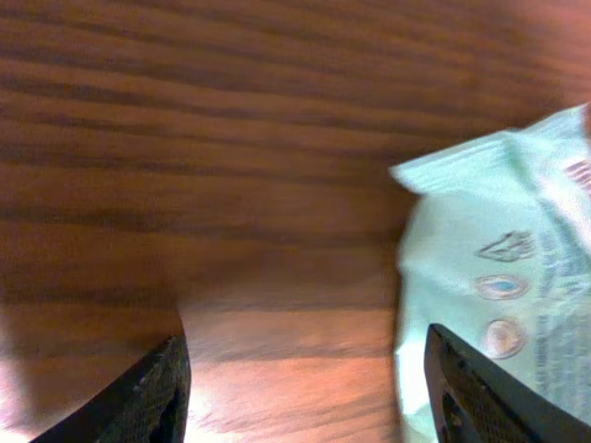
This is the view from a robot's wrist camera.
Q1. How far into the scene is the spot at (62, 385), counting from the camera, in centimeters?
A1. 9.0 centimeters

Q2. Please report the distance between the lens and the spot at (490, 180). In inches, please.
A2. 4.7 inches

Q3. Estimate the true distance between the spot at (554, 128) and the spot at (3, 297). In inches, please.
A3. 6.5 inches

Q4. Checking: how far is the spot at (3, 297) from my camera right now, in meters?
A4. 0.083 meters

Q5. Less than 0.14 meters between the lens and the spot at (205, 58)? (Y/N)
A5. Y

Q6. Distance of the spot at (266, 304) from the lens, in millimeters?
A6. 107 millimeters

